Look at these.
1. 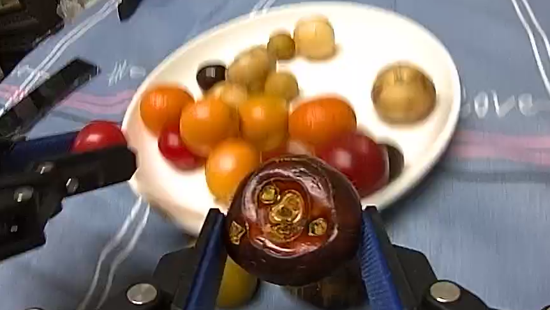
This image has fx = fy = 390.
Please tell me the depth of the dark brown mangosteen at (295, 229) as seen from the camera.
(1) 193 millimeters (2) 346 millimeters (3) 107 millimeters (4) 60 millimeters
3
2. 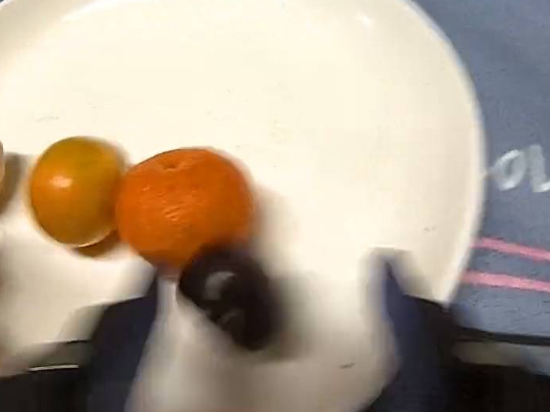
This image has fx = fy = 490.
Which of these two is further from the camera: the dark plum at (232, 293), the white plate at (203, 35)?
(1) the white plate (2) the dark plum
1
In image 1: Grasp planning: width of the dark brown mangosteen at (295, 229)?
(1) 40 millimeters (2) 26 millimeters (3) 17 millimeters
1
